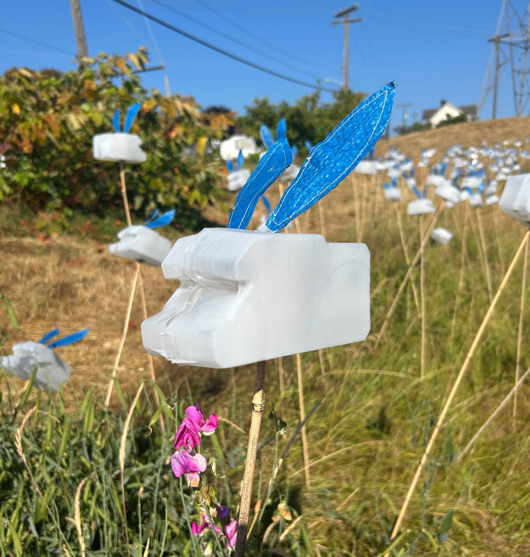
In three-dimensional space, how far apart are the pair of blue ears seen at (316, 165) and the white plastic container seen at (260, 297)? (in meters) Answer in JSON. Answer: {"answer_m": 0.160}
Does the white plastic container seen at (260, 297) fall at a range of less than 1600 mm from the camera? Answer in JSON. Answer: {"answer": true}
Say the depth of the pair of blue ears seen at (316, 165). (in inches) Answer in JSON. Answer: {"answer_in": 28.9}
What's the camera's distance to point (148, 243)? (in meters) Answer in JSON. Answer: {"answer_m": 1.046}
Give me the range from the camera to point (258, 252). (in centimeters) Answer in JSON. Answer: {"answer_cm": 68.6}
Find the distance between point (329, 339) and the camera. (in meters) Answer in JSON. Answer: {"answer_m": 0.727}
